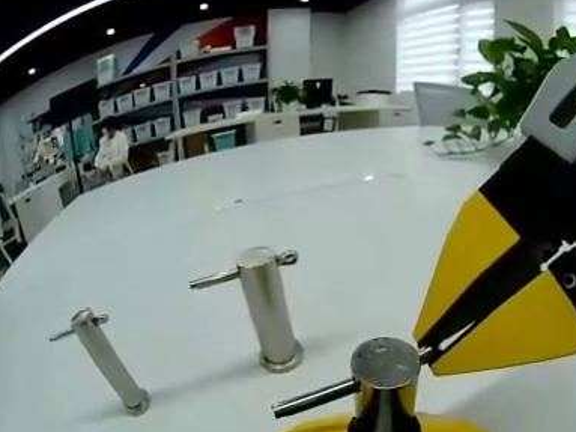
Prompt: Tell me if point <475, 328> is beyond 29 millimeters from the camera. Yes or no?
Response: yes

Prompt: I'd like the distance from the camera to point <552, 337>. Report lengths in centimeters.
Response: 4.7

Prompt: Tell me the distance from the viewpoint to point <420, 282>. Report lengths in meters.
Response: 0.211

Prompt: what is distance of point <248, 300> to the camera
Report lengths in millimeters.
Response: 148

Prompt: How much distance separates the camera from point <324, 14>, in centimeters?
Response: 498.6

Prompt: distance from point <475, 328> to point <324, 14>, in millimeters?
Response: 6190

